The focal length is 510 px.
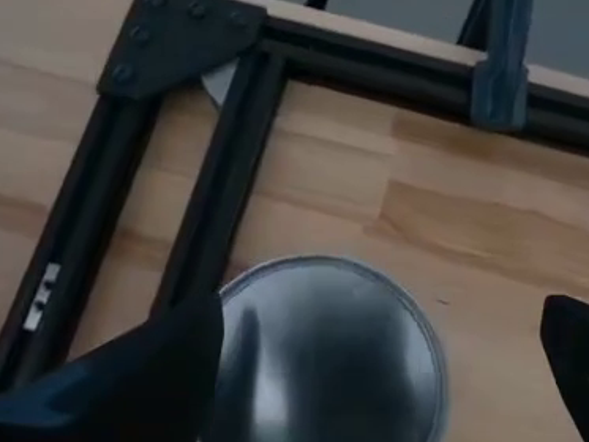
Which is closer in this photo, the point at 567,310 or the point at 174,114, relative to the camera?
the point at 567,310

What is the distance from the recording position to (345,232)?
0.746ft

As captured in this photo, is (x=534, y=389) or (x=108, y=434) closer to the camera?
(x=108, y=434)

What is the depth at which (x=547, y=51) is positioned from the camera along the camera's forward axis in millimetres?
1148

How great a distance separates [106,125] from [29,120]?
4.2cm

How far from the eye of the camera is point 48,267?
0.216m

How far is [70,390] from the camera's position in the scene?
2.56 inches

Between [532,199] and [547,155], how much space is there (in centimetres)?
2.3

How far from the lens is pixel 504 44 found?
19.9 centimetres

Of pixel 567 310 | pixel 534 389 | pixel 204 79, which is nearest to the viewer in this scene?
pixel 567 310

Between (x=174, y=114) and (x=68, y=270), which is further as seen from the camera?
(x=174, y=114)

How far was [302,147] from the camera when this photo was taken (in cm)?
23.7

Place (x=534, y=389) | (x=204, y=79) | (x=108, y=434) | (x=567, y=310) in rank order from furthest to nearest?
(x=204, y=79) → (x=534, y=389) → (x=567, y=310) → (x=108, y=434)

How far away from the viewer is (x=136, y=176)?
238 millimetres

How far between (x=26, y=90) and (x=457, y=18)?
3.627ft

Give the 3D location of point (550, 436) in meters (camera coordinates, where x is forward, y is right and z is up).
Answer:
(0.202, 0.107, -0.090)

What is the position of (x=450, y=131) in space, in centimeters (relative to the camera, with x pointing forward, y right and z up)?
(23.3, 7.3, 4.2)

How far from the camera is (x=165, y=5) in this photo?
9.18 inches

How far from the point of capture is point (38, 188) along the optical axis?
237 mm

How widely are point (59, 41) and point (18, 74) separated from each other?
2.4 cm

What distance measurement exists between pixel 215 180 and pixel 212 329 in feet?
0.416

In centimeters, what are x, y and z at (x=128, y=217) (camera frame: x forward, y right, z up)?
(23.4, -7.3, 0.2)

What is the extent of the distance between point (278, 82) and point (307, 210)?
5.8cm
